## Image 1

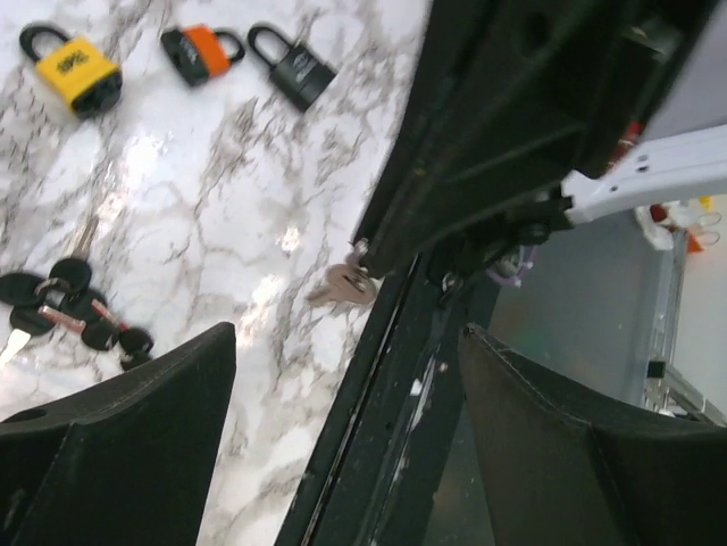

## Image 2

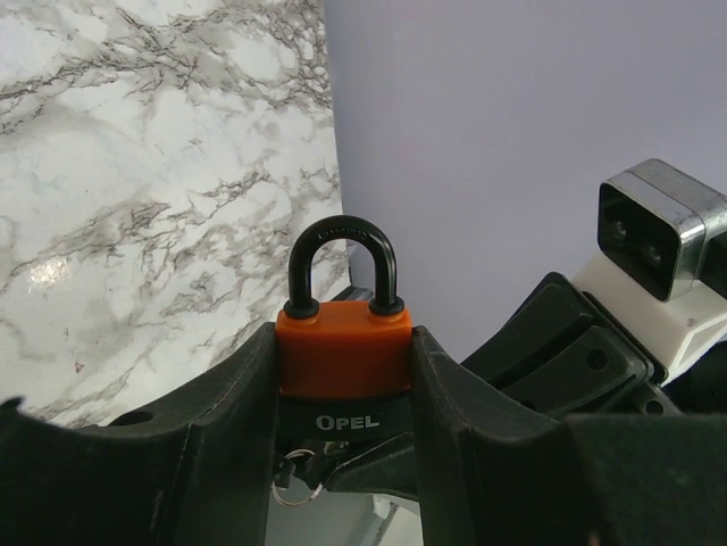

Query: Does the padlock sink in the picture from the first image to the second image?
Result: yes
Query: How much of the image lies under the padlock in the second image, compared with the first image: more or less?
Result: less
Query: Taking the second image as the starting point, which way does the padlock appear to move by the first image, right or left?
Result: left
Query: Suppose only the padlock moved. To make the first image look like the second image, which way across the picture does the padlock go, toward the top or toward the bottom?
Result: toward the bottom
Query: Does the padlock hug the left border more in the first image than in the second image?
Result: yes
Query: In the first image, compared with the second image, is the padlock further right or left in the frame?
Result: left
